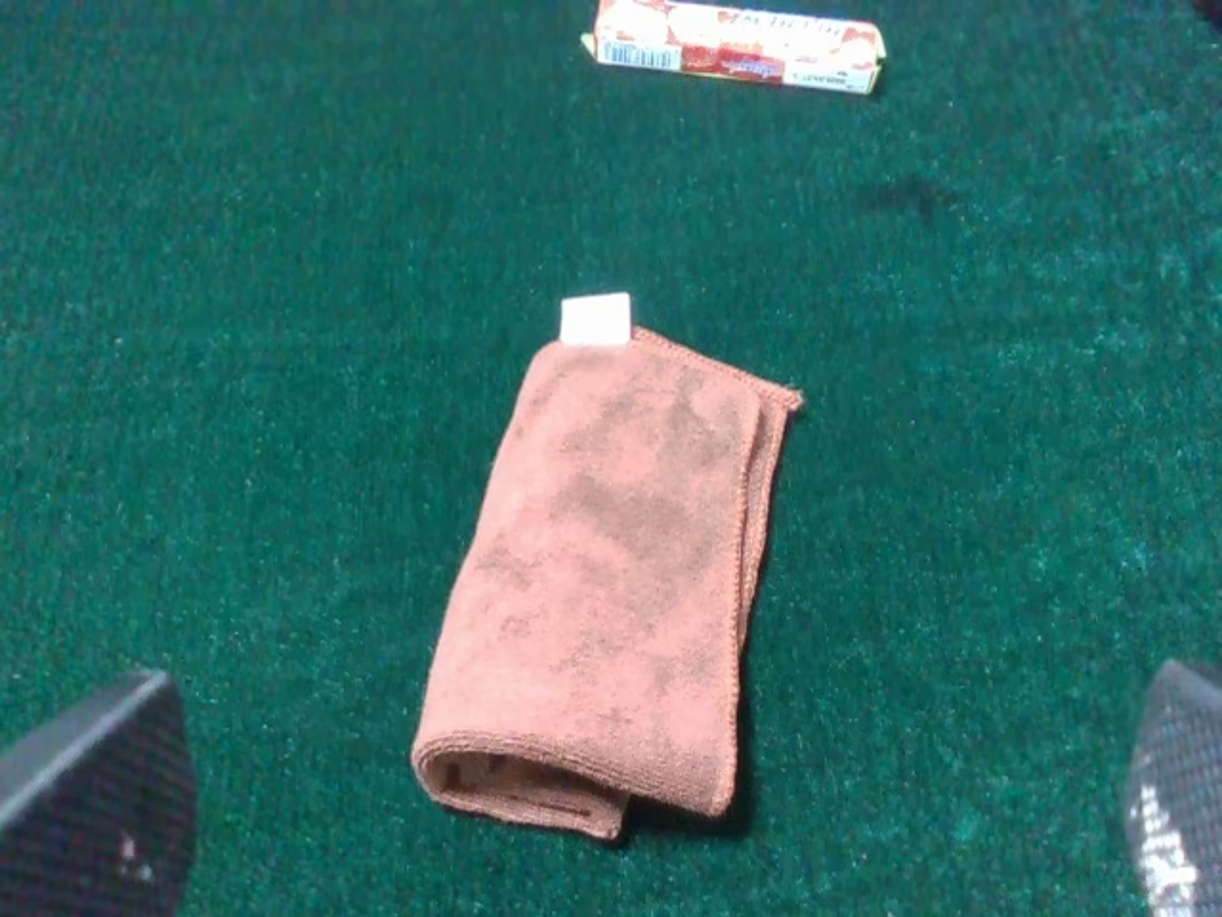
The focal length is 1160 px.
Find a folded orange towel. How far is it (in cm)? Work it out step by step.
Pixel: (611, 575)
Edges: (560, 828), (670, 341)
Size in the image = √((670 − 560)² + (828 − 341)²) = 499 px
Physical size ≈ 17.5 cm
Distance from the camera = focal length × physical size / size in the image = 1160 × 17.5 / 499 = 40.7 cm
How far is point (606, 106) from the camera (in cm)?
52.7
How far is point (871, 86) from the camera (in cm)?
53.4
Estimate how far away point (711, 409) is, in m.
0.41
